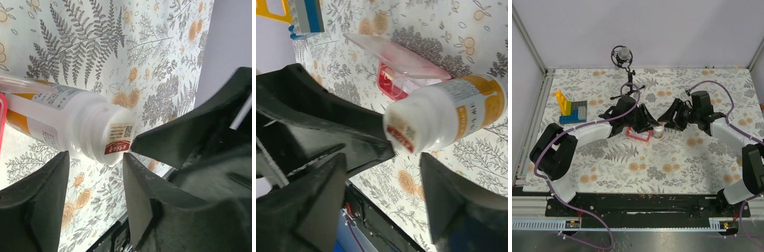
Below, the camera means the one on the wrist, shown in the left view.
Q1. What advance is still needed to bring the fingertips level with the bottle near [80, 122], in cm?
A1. 1.2 centimeters

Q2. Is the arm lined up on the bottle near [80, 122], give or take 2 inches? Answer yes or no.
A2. yes

